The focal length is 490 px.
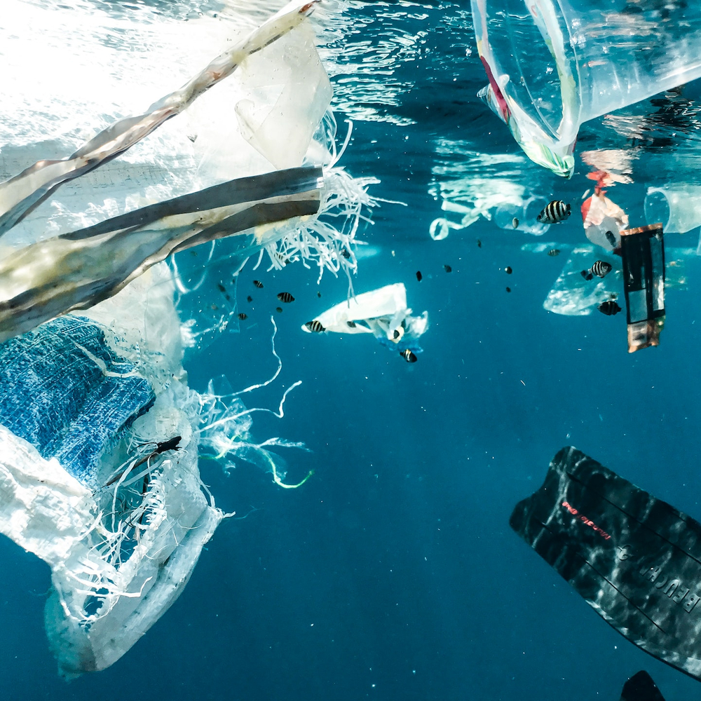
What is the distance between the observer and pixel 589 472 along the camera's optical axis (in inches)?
302

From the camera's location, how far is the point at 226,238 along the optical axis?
2885mm

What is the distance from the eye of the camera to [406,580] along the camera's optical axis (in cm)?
1636

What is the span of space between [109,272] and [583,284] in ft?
34.3

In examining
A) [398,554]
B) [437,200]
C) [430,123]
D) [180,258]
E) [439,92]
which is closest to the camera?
[180,258]

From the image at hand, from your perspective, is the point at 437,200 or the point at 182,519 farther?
the point at 437,200

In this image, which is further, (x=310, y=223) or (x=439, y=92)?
(x=439, y=92)

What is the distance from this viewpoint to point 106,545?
2422 millimetres

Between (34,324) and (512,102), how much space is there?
99.0 inches

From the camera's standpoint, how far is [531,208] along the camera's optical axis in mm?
14125

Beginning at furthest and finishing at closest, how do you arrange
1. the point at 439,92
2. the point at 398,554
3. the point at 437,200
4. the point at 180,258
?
the point at 398,554 → the point at 437,200 → the point at 439,92 → the point at 180,258

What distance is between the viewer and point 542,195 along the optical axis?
12883mm

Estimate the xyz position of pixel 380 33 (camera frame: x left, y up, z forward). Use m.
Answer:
(-0.27, 2.90, 4.52)

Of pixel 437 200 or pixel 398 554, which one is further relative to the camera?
pixel 398 554

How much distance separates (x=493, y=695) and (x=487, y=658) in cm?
179

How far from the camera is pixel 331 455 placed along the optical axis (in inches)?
991

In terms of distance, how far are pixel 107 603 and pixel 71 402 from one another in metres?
1.03

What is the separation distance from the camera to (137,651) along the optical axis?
1575 centimetres

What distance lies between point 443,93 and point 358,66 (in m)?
1.58

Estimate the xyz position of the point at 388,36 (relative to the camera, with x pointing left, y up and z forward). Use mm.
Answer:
(-356, 2932, 4598)

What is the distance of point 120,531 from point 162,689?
1528 cm

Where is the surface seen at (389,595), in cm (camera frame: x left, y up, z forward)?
(-123, -775, 1559)

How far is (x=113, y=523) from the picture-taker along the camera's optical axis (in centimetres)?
265
